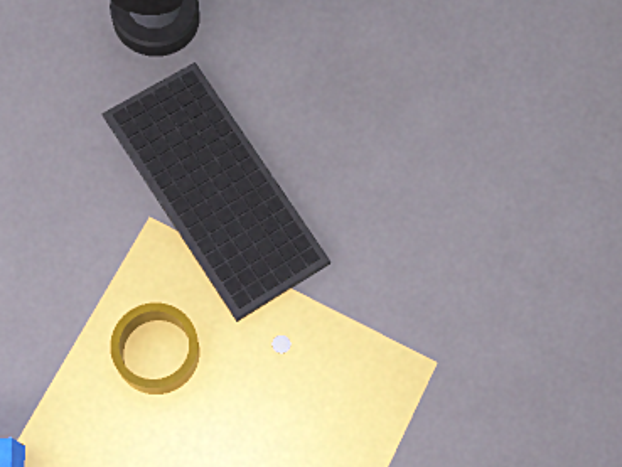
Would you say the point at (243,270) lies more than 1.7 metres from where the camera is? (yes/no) no
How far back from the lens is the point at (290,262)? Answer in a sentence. The point at (290,262) is at a depth of 1.28 metres.
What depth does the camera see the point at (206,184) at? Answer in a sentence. The camera is separated from the point at (206,184) by 1.30 metres.
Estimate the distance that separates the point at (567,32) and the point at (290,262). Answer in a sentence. As the crow flies, the point at (567,32) to the point at (290,262) is 0.48 metres.
